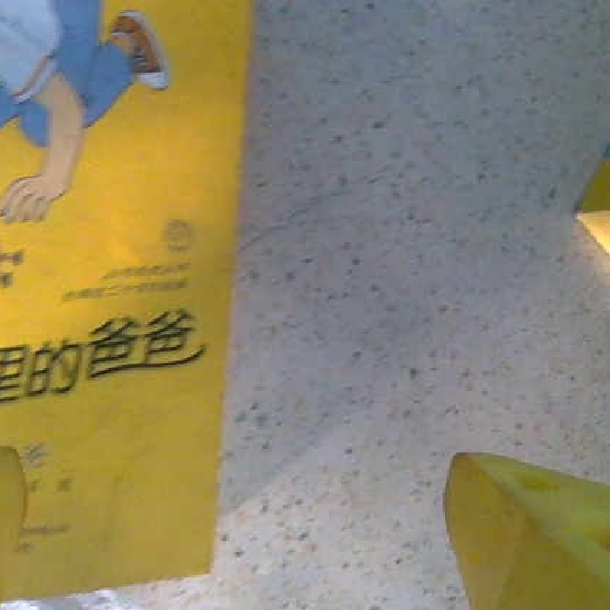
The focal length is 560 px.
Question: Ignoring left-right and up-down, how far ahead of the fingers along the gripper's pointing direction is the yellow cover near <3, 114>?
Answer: 9 cm

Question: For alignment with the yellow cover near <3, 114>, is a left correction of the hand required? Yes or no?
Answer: yes

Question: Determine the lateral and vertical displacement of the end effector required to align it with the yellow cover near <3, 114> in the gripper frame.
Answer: left 6 cm, up 4 cm

